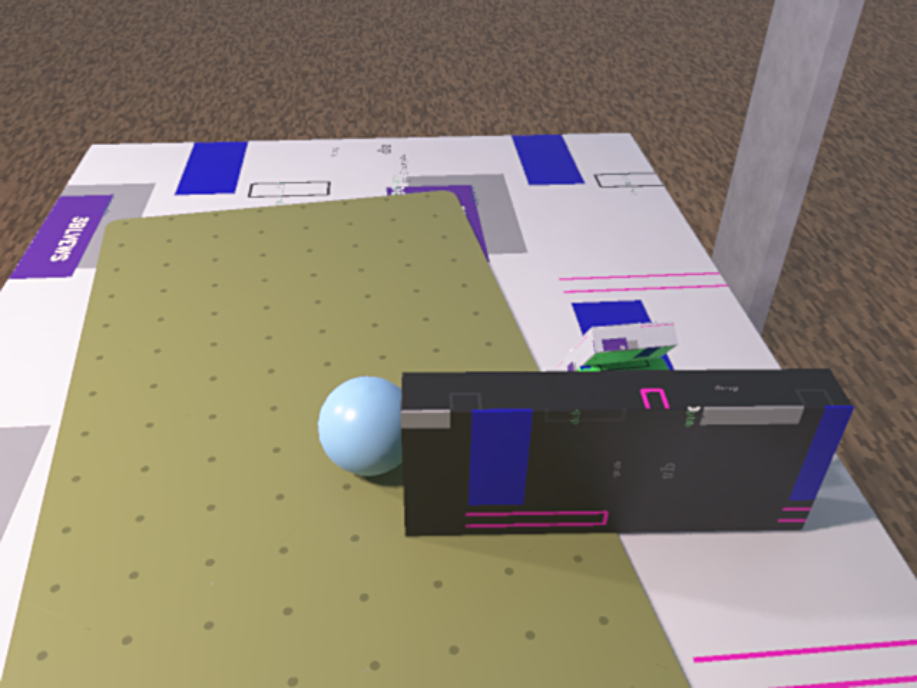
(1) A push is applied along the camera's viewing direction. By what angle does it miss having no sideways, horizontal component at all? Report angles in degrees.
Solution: 52
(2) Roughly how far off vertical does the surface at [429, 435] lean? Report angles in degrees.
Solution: 0
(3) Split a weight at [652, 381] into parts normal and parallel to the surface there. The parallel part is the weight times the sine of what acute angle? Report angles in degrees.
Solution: 0
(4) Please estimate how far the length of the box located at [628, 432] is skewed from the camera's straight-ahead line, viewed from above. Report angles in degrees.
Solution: 87
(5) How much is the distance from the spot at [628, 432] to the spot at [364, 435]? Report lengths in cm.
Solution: 14
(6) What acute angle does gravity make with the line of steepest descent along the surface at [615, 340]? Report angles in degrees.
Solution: 53
